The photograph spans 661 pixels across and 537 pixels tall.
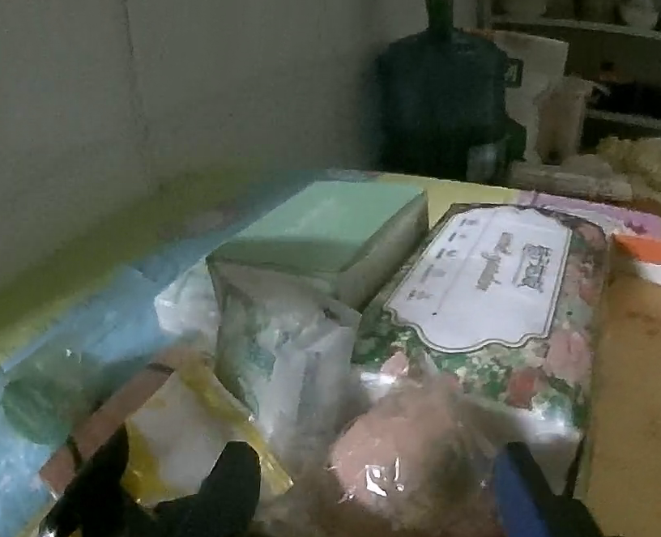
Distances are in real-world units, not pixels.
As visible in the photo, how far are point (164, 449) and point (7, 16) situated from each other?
42.0 cm

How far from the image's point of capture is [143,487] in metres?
0.127

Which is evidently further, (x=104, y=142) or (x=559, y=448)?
(x=104, y=142)

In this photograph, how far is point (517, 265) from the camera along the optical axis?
0.588 ft

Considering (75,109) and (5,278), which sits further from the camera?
(75,109)

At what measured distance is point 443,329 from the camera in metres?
0.153

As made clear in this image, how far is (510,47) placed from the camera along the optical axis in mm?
1125

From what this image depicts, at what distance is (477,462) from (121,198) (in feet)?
1.574

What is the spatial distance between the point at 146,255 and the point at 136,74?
0.234m

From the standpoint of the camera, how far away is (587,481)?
0.148 meters

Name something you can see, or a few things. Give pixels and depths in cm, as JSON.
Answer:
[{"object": "floral tissue pack", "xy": [489, 311], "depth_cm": 15.7}, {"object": "bagged plush toy", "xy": [391, 497], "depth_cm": 10.8}]

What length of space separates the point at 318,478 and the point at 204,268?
0.177 m

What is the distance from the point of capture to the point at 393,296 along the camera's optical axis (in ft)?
0.571

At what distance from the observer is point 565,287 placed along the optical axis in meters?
0.167

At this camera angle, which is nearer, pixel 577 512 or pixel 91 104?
pixel 577 512

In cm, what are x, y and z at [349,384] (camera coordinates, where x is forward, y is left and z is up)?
(14.7, -0.5, -3.5)

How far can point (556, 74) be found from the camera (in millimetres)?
1120

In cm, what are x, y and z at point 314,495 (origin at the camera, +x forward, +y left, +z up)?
(12.0, 0.5, -5.8)
